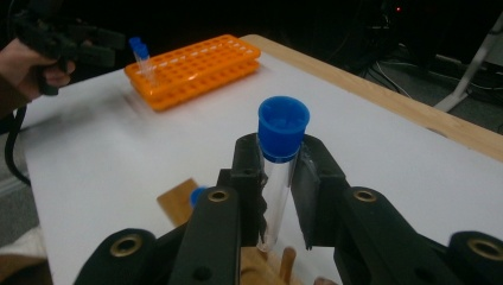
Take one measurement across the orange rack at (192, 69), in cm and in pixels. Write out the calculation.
Real span: about 24.7 cm
Opposite edges: (136, 90), (259, 49)
Span in pixels = sqrt((259 - 136)^2 + (90 - 49)^2) = 130 px
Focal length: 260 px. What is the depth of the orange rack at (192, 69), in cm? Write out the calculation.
Distance from the camera = focal length * real span / span in pixels = 260 * 24.7 / 130 = 49.4 cm
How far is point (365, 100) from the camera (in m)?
0.459
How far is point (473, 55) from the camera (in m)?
1.712
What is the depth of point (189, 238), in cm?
5.4
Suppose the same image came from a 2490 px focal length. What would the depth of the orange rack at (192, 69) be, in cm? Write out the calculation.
Distance from the camera = focal length * real span / span in pixels = 2490 * 24.7 / 130 = 473.1 cm
